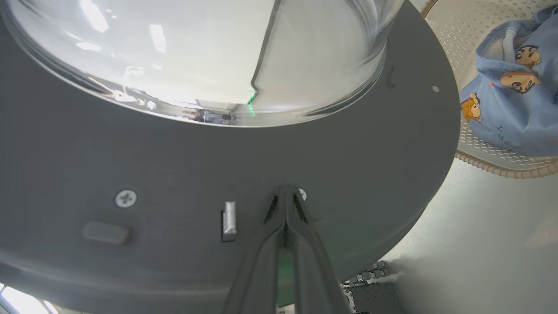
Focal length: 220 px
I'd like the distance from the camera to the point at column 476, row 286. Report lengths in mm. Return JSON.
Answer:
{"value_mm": 388}
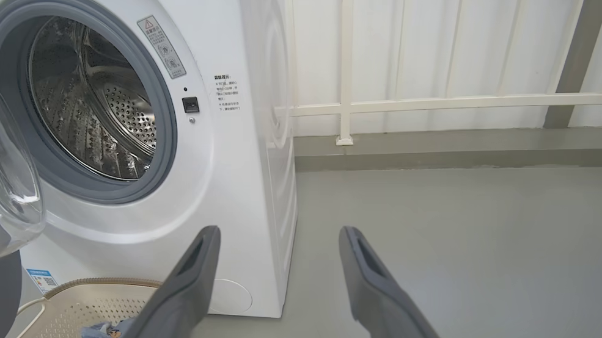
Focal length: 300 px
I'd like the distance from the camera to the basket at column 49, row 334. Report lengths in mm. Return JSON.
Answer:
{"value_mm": 495}
